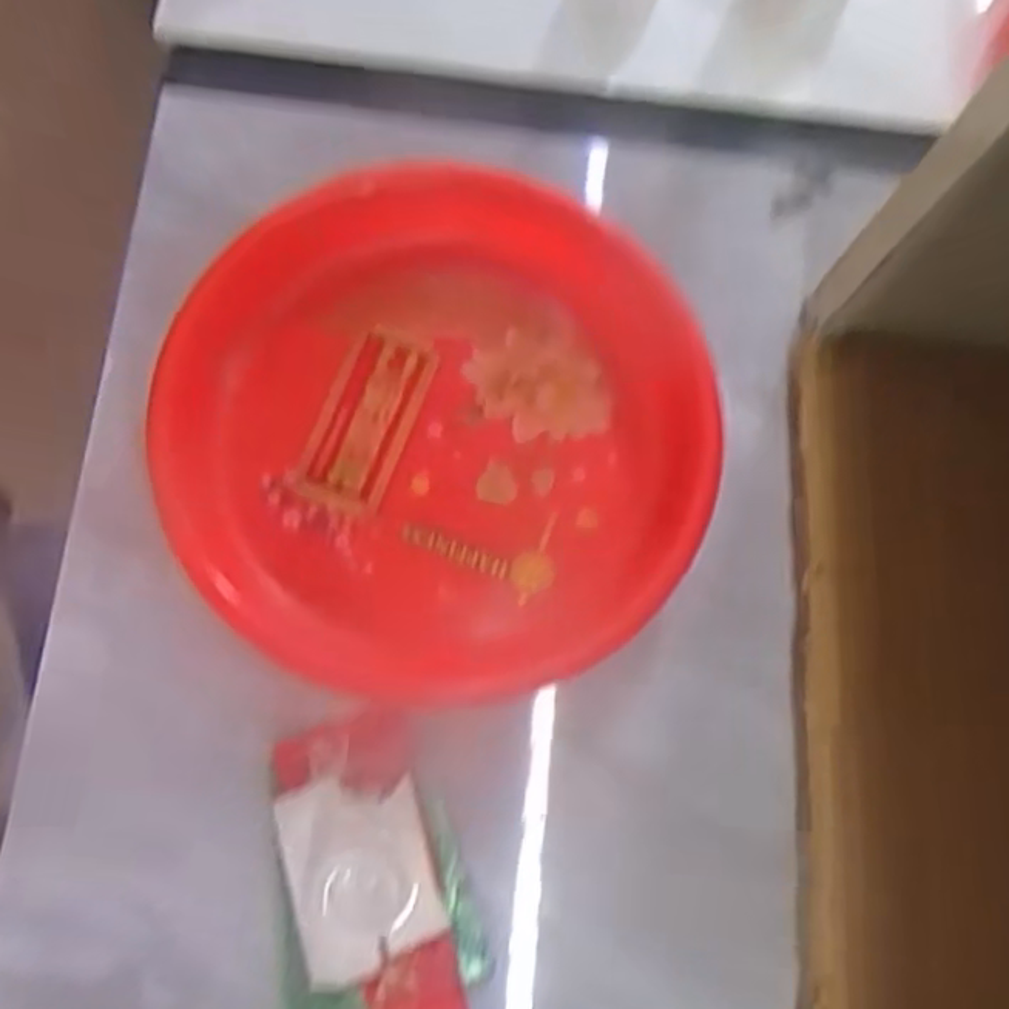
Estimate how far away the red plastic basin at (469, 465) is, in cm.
33.7
